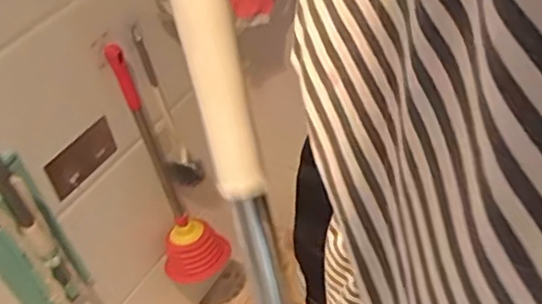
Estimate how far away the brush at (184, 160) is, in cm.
123.3
